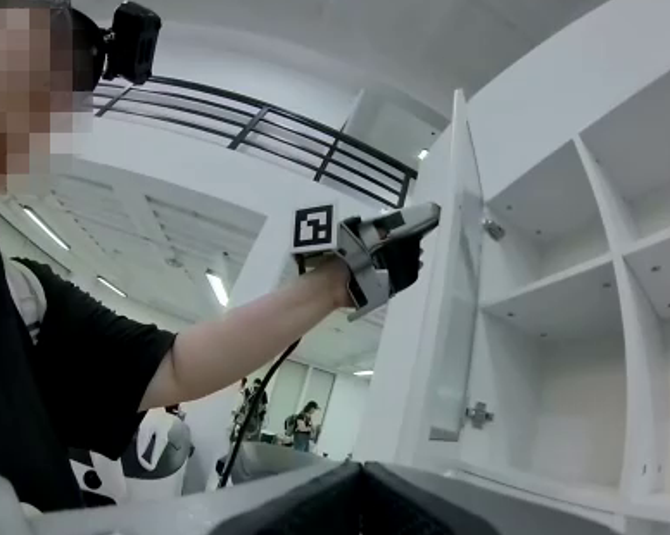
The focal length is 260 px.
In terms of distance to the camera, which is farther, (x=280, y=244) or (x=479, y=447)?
(x=280, y=244)

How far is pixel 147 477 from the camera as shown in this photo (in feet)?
1.648

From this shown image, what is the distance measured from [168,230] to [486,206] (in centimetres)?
330.3

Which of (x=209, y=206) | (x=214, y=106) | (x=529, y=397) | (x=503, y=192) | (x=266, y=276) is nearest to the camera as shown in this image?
(x=529, y=397)

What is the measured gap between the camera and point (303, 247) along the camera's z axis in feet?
1.062

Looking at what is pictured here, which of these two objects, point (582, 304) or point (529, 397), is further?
point (529, 397)

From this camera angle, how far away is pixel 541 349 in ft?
1.643

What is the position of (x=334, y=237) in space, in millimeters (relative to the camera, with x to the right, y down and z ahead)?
(-1, -36, 312)

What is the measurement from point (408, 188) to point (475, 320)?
242.2 cm

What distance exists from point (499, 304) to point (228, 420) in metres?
1.356

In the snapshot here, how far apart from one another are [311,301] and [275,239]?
150.4 cm

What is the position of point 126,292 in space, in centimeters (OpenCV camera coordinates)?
(-442.4, 31.2, 486.9)

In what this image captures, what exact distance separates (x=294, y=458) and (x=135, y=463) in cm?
57.6

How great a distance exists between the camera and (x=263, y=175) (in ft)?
6.463

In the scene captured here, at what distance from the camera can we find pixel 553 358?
467 millimetres

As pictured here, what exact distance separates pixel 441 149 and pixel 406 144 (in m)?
1.994

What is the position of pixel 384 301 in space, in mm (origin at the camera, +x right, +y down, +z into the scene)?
(59, 40, 310)

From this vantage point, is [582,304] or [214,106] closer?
[582,304]

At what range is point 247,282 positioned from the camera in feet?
5.234

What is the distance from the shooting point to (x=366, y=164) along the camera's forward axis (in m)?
2.665

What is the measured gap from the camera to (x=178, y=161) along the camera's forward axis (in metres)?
1.881

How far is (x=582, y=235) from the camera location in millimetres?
529

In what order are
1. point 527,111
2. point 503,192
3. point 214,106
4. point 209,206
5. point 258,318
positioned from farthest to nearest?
point 214,106, point 209,206, point 527,111, point 503,192, point 258,318
